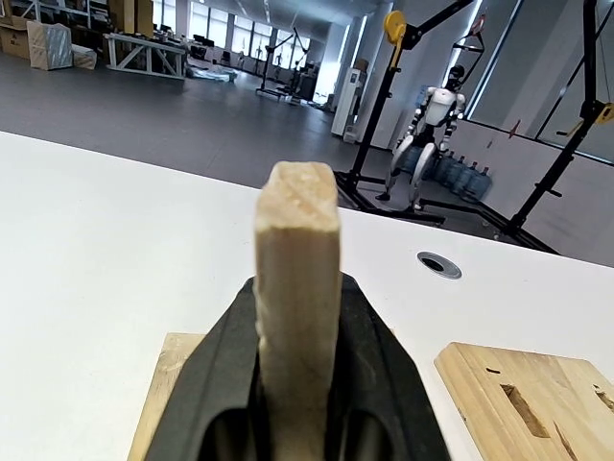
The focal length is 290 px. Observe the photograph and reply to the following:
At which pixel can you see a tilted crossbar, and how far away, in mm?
(296,250), 50 mm

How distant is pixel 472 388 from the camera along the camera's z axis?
194 millimetres

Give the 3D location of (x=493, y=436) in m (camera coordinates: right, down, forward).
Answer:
(0.111, 0.109, 0.172)

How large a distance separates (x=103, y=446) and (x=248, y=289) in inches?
4.86

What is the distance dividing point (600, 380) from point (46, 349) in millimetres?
388

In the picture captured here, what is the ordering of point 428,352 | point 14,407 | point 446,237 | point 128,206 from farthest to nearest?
point 446,237 → point 128,206 → point 428,352 → point 14,407

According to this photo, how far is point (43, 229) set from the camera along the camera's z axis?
24.8 centimetres

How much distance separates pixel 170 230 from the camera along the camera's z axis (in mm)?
296

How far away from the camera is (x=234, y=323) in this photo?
67mm

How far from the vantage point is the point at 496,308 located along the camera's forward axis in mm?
331

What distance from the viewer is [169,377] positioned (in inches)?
6.09

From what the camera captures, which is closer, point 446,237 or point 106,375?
point 106,375

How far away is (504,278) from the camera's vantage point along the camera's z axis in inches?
15.85

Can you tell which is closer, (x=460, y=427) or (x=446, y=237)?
(x=460, y=427)

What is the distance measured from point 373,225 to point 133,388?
36.7 cm

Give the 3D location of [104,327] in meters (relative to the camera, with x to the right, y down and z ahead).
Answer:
(-0.129, 0.048, 0.186)

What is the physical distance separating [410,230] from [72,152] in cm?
49.2

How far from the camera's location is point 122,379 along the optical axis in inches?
6.35
